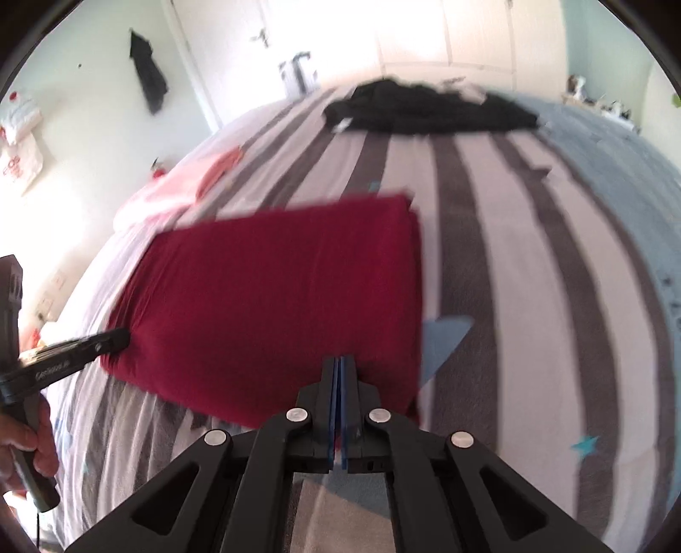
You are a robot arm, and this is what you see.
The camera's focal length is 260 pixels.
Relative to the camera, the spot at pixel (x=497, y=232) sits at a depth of 19.2 centimeters.
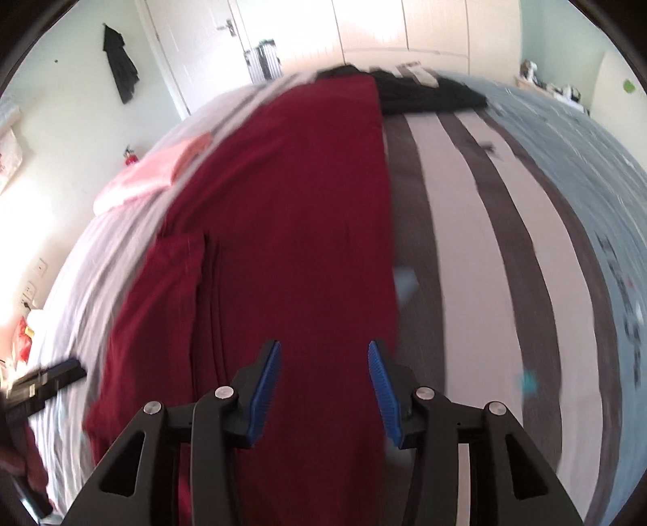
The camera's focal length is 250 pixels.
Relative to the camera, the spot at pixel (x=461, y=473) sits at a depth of 9.9 centimeters.
